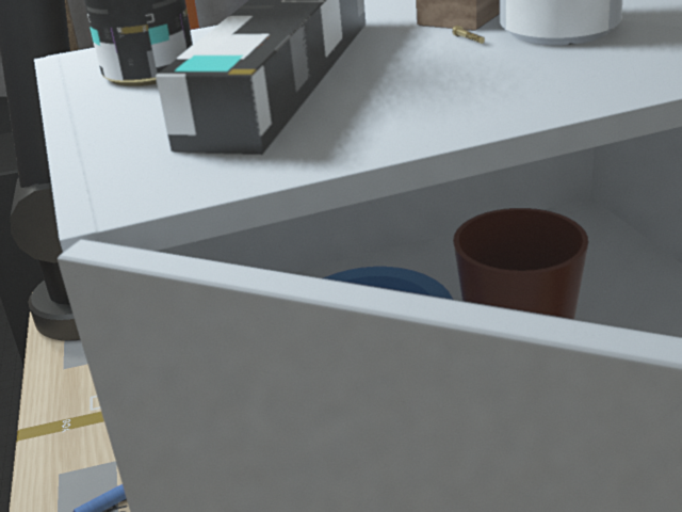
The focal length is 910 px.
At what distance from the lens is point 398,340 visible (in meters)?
0.29

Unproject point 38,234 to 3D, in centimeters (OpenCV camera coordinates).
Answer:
(-31.1, -2.3, 93.3)

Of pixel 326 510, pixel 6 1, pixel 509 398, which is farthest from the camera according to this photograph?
pixel 6 1

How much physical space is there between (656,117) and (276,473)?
9.09 inches

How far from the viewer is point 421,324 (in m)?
0.28

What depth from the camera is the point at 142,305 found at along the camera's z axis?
328 mm

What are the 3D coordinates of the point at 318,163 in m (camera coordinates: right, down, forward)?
(-0.010, -0.039, 0.384)

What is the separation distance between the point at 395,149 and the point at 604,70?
131mm

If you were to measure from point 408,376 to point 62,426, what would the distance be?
66.1 cm

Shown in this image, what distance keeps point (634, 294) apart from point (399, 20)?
0.801ft

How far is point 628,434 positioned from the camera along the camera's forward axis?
267mm

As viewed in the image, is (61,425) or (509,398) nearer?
(509,398)

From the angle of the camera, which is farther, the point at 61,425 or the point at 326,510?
the point at 61,425

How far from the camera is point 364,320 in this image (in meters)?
0.29

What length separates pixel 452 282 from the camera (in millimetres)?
650

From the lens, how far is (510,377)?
274 mm

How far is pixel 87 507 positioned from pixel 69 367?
0.751 ft

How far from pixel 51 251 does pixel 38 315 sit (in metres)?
0.09

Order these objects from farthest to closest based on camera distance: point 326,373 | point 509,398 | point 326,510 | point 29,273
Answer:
point 29,273, point 326,510, point 326,373, point 509,398

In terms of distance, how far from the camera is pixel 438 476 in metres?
0.31

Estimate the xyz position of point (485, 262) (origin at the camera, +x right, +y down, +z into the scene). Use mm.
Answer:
(84, 4, 529)

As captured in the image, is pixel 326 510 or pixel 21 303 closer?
pixel 326 510

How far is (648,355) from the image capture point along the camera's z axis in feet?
0.83
